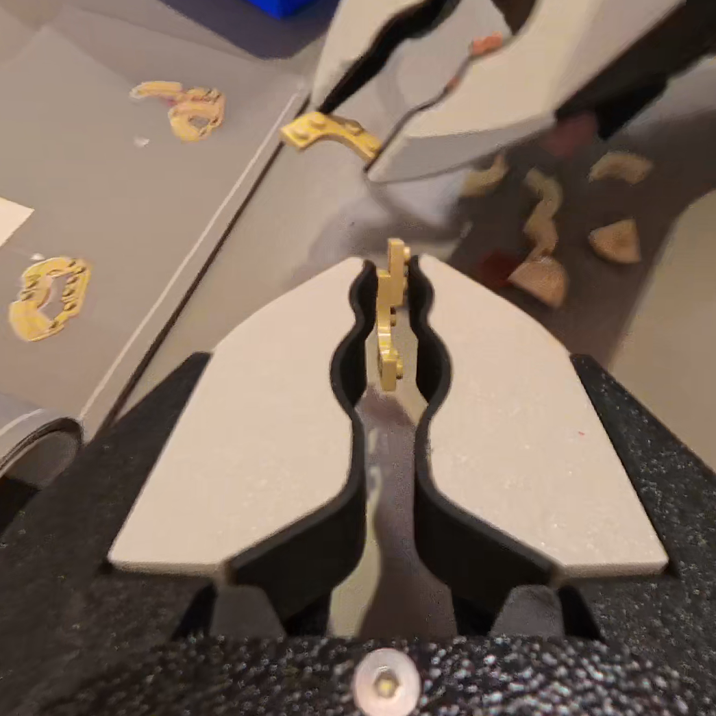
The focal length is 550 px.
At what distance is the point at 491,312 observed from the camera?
10.3cm

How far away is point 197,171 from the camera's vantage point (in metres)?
0.22

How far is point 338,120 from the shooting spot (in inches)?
6.43

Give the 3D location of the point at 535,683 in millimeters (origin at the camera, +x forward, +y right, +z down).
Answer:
(51, 16, 28)

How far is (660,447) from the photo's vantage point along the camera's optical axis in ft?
0.25

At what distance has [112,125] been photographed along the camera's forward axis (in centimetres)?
23.0

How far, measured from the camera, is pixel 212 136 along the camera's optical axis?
0.757 ft

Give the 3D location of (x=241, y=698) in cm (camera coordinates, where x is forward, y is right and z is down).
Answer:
(5.2, -1.0, 2.9)

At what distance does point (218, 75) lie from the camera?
0.25 m

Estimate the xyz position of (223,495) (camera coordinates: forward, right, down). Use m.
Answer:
(0.074, -0.017, 0.017)

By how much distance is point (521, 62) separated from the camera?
0.14 m

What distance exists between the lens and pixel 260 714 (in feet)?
0.17
